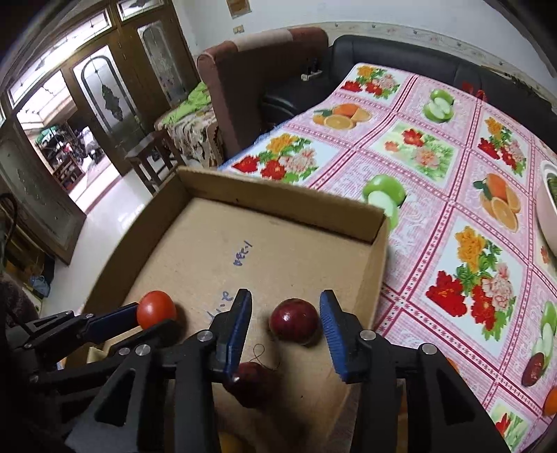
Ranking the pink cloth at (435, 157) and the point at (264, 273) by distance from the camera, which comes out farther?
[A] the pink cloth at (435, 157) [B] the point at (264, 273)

A

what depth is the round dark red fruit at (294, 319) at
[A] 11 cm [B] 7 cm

A

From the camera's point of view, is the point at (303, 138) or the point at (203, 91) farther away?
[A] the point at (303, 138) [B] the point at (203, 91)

B

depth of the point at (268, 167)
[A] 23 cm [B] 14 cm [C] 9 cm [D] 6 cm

A

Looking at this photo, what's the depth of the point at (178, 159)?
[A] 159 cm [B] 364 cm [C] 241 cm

A

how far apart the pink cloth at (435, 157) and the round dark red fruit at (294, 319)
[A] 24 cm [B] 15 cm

A

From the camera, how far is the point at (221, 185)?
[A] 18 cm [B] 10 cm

A

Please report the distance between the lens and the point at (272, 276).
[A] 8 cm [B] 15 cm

B

